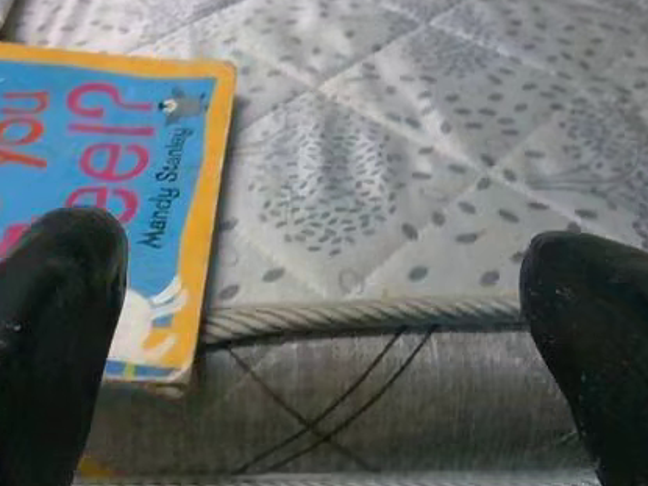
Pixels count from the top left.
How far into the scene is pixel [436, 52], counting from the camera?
roughly 35.1 cm

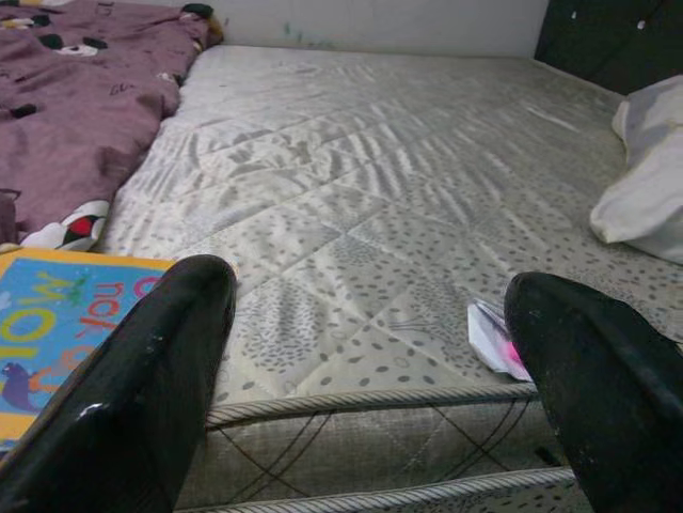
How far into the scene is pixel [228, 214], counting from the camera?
roughly 48.4 cm

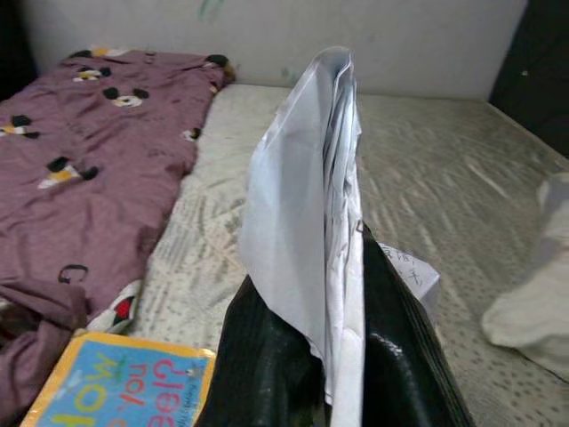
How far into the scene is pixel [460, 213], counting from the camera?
roughly 80.6 cm

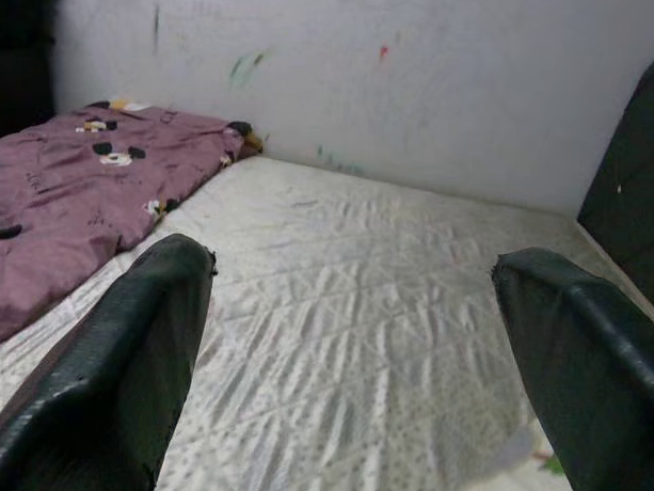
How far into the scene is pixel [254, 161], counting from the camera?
roughly 134.3 cm

